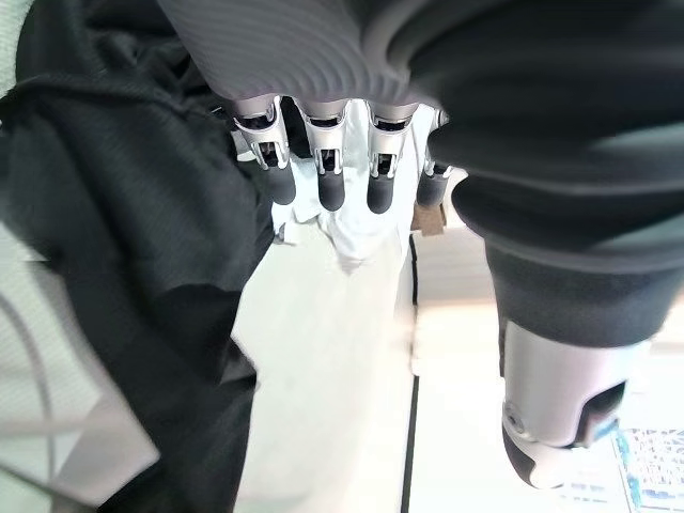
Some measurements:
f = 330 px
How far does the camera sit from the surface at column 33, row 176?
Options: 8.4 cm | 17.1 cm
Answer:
17.1 cm
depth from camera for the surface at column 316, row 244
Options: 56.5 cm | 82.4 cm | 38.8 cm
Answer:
38.8 cm
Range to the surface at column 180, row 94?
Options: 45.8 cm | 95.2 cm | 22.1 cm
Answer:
22.1 cm
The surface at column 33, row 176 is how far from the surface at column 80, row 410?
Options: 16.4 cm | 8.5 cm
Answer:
16.4 cm
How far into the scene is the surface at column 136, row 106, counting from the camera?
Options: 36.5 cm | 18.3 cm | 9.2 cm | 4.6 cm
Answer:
18.3 cm
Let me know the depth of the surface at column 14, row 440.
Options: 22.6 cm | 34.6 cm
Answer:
22.6 cm
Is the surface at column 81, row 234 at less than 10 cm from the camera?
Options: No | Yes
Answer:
No
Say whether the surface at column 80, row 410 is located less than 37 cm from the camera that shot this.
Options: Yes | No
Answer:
Yes
